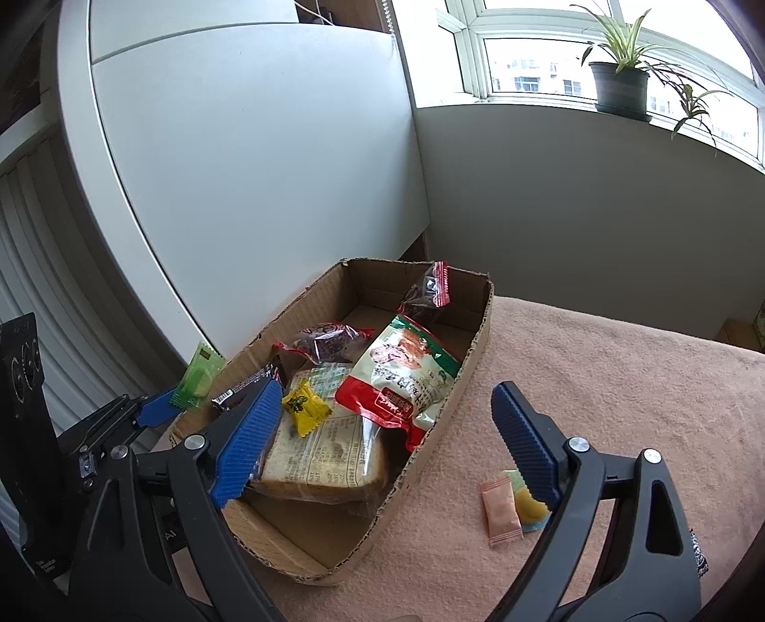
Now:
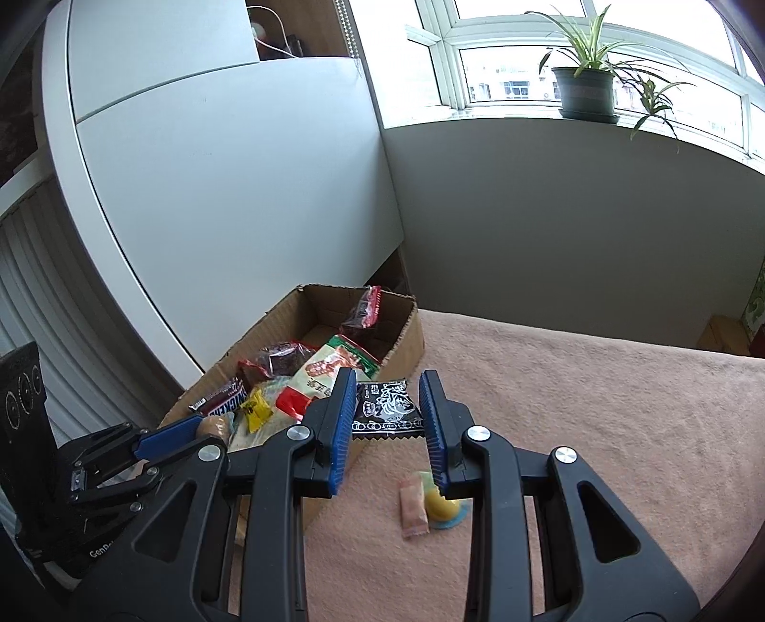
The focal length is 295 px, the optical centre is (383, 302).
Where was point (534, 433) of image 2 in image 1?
[609, 423]
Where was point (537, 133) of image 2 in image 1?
[574, 125]
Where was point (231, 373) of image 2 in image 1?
[263, 360]
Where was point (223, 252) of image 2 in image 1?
[250, 220]
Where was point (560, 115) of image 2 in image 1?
[597, 109]
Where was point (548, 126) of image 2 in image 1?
[585, 118]
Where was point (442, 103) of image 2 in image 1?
[465, 91]
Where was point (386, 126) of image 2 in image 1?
[418, 105]
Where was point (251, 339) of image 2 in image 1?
[288, 319]
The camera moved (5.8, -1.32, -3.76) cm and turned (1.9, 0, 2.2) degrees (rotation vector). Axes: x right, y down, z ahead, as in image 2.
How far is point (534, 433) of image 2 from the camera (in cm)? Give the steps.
Match in image 1: (609, 423)
Lens distortion: too large to triangulate
Depth by eye ≈ 19.9 cm
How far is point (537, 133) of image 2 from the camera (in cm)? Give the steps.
Match in image 1: (574, 125)
Lens distortion: too large to triangulate
Depth by eye ≈ 47.4 cm
